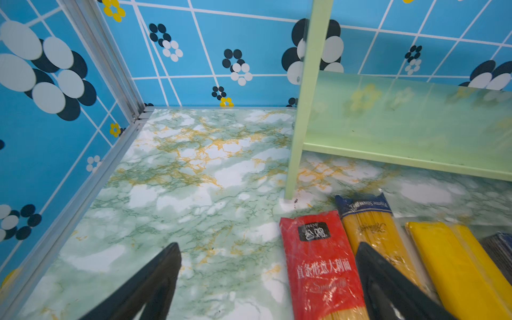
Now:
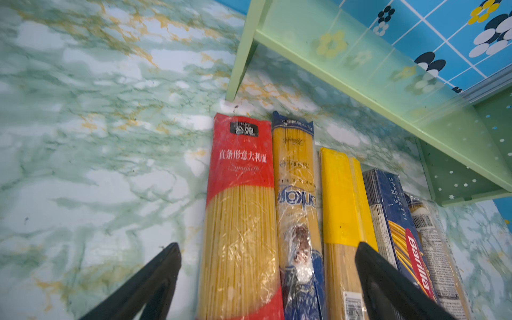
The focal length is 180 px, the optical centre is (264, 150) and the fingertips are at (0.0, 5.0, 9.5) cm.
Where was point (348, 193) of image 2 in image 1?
[478, 288]
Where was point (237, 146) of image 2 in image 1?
[313, 257]
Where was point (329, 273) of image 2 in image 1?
out of view
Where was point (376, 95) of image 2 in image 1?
[459, 157]
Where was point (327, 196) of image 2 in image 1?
[449, 300]
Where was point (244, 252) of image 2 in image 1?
out of view
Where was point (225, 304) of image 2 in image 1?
out of view
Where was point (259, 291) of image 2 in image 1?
out of view
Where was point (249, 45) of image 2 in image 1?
[299, 154]
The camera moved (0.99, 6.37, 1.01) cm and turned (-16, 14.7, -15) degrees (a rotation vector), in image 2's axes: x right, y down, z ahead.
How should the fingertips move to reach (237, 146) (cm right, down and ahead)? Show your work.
Same point in image 1: (313, 257)
Lens distortion: small, but non-square pixels can throw off triangulation
Estimated depth ≈ 23.3 cm
Right of the camera = (x − centre x) × depth / focal length = (237 − 264) × 23.3 / 180 = -3.5 cm
Down from the camera = (y − centre y) × depth / focal length = (146 − 150) × 23.3 / 180 = -0.5 cm
From the fingertips = (right, down, depth) − fingertips = (-3.5, -0.5, 23.3) − (0.0, 5.0, 9.5) = (-3.5, -5.5, 13.8) cm
Between the fingers? no
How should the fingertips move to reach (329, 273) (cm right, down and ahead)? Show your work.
Same point in image 1: out of view, so can't triangulate
Estimated depth ≈ 22.4 cm
Right of the camera ≈ 8.1 cm
Down from the camera ≈ 14.4 cm
From the fingertips = (right, down, depth) − fingertips = (8.1, 14.4, 22.4) − (0.0, 5.0, 9.5) = (8.1, 9.4, 12.9) cm
Between the fingers? no
